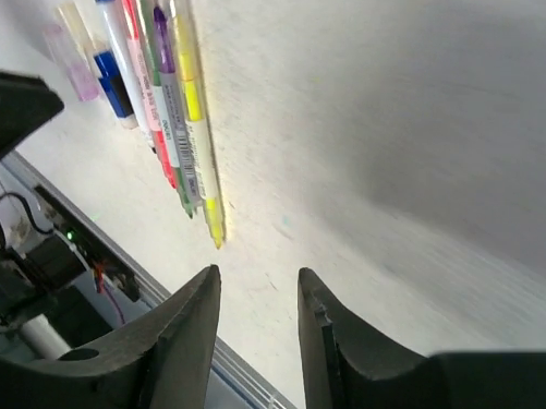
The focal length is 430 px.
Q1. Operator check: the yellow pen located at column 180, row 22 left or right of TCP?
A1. Left.

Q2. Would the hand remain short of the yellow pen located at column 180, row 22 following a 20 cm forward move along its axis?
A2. No.

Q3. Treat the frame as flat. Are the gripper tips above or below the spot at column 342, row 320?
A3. Above.

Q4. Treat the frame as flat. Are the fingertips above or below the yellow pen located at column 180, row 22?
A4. Below.

